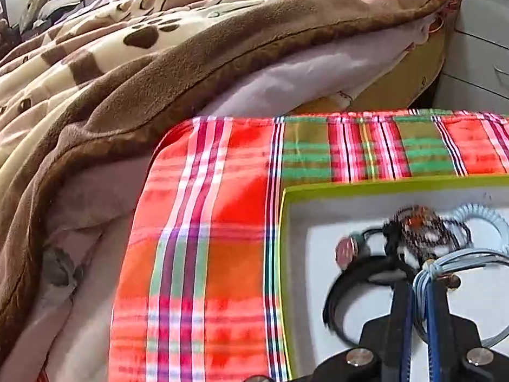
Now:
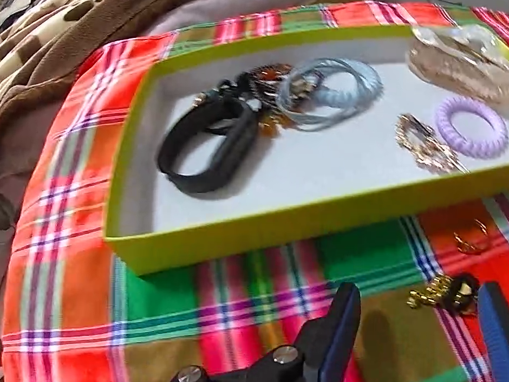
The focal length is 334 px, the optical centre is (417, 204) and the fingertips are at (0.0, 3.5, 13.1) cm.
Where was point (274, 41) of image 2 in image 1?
[418, 184]
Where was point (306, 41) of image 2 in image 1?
[446, 186]
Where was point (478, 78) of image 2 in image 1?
out of view
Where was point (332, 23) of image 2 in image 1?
[452, 146]
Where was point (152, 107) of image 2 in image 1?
[287, 238]
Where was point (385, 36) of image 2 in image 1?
out of view
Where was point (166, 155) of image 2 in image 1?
[330, 309]
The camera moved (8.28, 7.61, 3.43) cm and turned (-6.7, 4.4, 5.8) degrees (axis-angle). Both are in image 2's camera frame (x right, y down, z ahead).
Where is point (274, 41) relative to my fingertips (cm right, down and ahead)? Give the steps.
Same point in image 1: (418, 184)
Lens distortion: too large to triangulate
Estimated depth ≈ 20.4 cm
Right of the camera ≈ -10.3 cm
Down from the camera ≈ -11.7 cm
Offset = (right, down, depth) − fingertips = (-10.3, -11.7, 20.4) − (0.0, 3.5, 13.1) = (-10.3, -15.2, 7.3) cm
Would the fingertips close on that exact spot? no
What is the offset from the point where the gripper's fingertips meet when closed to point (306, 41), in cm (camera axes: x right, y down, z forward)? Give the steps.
Same point in image 1: (446, 186)
Lens distortion: too large to triangulate
Estimated depth ≈ 21.5 cm
Right of the camera ≈ -8.2 cm
Down from the camera ≈ -12.0 cm
Offset = (right, down, depth) − fingertips = (-8.2, -12.0, 21.5) − (0.0, 3.5, 13.1) = (-8.2, -15.5, 8.4) cm
Would the fingertips close on that exact spot? no
